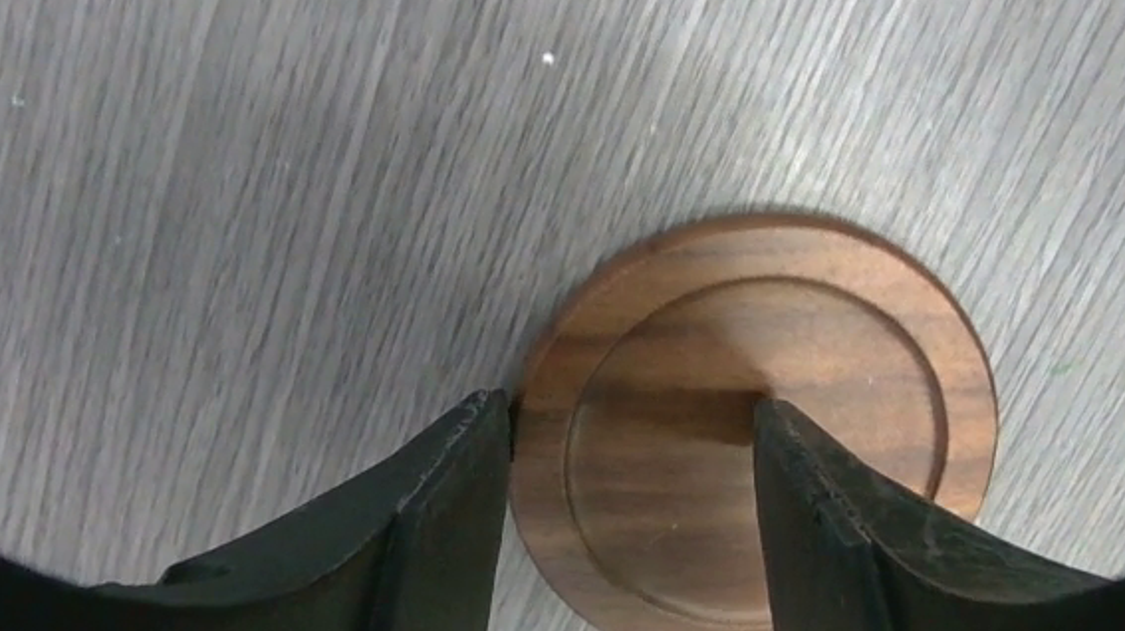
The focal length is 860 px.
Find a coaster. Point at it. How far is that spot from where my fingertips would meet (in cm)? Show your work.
Where the fingertips would meet: pixel (627, 410), depth ≈ 14.9 cm
Coaster: pixel (756, 306), depth ≈ 14.9 cm
Forward = object depth - fingertip depth = 14.9 - 14.9 = 0.0 cm
Right of the fingertips ≈ 2.2 cm
Down from the fingertips ≈ -1.8 cm
Total distance = √(forward² + right² + down²) = √(0.0² + 2.2² + (-1.8)²) = 2.8 cm
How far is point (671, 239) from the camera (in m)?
0.145
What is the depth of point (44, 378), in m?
0.146
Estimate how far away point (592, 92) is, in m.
0.139
